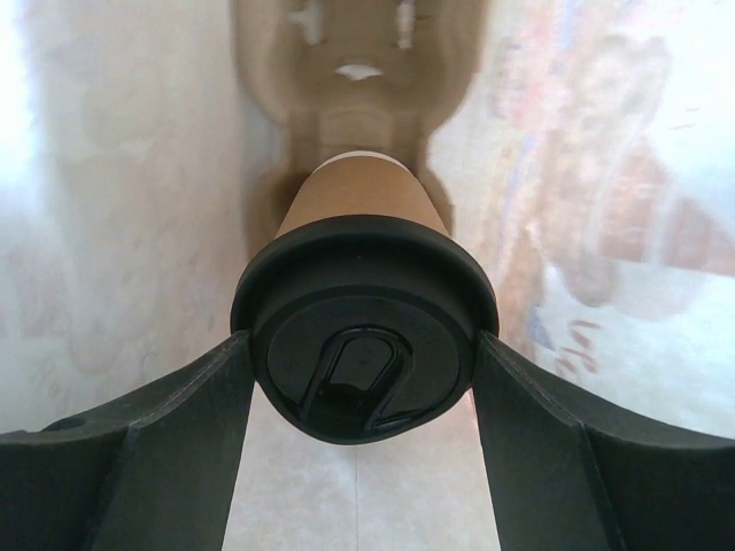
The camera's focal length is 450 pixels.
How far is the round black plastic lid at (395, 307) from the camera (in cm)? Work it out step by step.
Physical size ≈ 7.7 cm
Edge pixels: (257, 378), (478, 265)
Size in the image = √((478 − 257)² + (378 − 265)²) = 248 px
Distance from the camera = focal length × physical size / size in the image = 450 × 7.7 / 248 = 14.0 cm
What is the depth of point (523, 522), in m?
0.097
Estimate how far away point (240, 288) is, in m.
0.140
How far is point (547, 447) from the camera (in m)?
0.084
